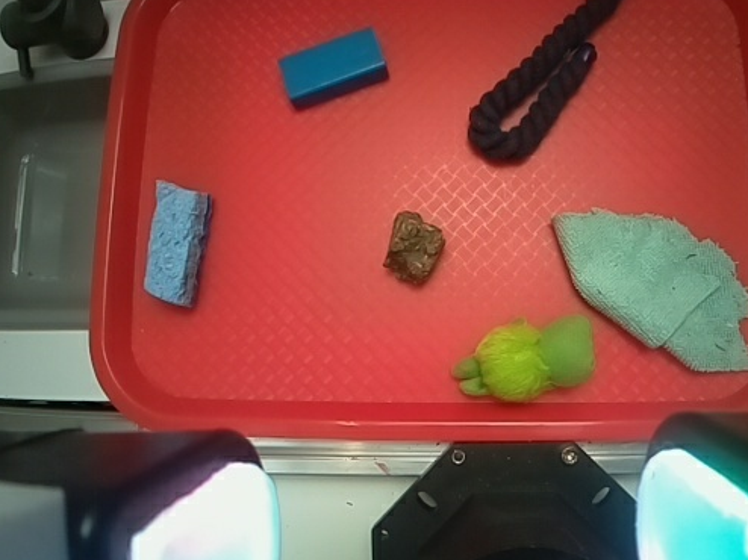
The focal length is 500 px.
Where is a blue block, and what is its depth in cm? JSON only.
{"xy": [332, 67], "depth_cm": 29.7}
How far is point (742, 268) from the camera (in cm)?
28.9
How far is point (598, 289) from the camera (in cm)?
28.2
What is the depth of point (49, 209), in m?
0.311
